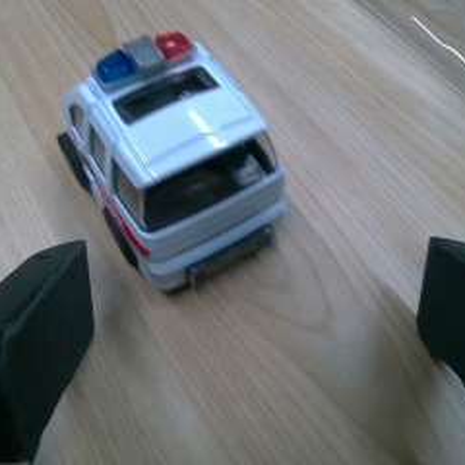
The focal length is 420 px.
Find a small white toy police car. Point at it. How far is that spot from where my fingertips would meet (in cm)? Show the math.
Where the fingertips would meet: at (253, 256), depth ≈ 11.2 cm
Small white toy police car: at (173, 159), depth ≈ 7.9 cm
Ahead = object depth − fingertip depth = 7.9 − 11.2 = -3.3 cm
Right of the fingertips ≈ -1.8 cm
Down from the fingertips ≈ -2.0 cm
Distance = √(ahead² + right² + down²) = √((-3.3)² + (-1.8)² + (-2.0)²) = 4.3 cm
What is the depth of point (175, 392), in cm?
9.6
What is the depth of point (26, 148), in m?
0.131
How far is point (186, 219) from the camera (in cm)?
8.9
